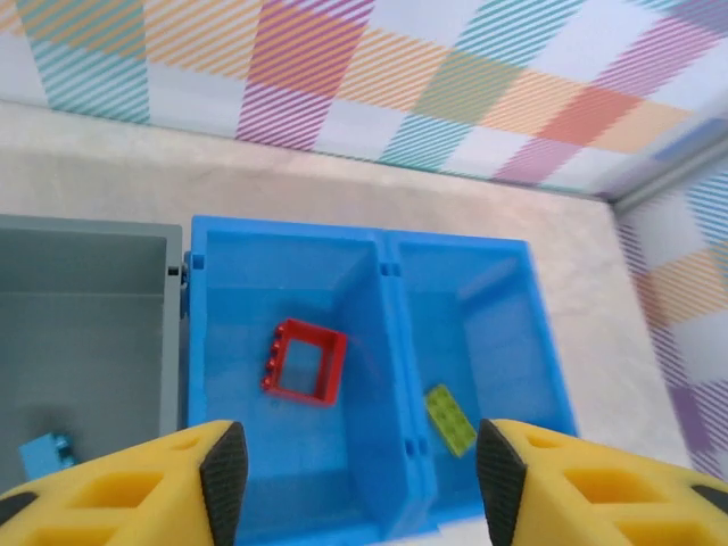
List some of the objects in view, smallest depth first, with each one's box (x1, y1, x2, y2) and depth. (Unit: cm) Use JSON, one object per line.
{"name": "light blue block", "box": [19, 433, 75, 481], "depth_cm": 29.5}
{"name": "gray plastic bin", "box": [0, 216, 182, 491], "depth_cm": 36.7}
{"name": "blue plastic bin", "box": [189, 217, 431, 546], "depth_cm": 39.0}
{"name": "red plastic square frame", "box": [262, 318, 347, 406], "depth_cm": 40.7}
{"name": "green block", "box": [425, 384, 477, 457], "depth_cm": 43.3}
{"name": "blue plastic bin", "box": [388, 232, 577, 528], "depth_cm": 47.7}

